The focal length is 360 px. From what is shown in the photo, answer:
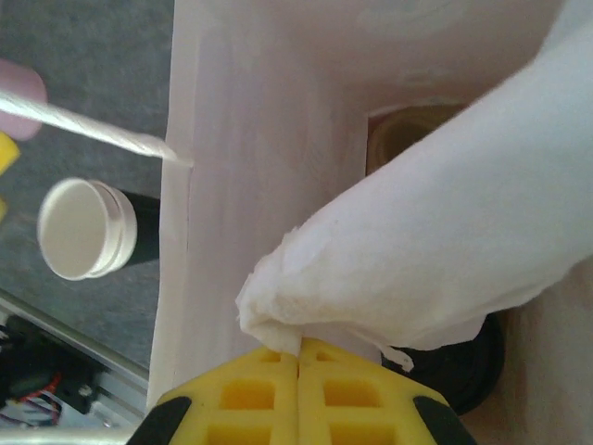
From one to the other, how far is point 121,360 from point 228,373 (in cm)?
46.4

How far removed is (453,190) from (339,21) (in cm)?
10.7

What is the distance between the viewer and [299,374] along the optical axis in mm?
71

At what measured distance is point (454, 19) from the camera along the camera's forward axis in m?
0.14

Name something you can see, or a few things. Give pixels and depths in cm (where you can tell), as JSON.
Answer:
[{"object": "black round lid", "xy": [468, 372], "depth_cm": 19.2}, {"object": "white napkin", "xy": [435, 233]}]

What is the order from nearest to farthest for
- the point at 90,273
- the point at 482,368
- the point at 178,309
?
the point at 178,309 → the point at 482,368 → the point at 90,273

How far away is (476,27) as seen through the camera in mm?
146

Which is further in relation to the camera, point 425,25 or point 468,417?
point 468,417

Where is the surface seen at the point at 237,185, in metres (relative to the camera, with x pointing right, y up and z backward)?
(-0.023, 0.012, -0.131)

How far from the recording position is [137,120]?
0.45 metres

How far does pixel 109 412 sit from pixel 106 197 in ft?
1.05

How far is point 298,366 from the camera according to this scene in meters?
0.07

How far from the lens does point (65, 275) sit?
31.4 cm

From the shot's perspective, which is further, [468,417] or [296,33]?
[468,417]

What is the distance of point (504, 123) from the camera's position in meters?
0.07

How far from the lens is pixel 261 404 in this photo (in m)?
0.07

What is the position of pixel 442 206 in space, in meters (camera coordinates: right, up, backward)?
(0.028, 0.003, -0.072)

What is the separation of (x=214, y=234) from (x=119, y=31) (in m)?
0.48
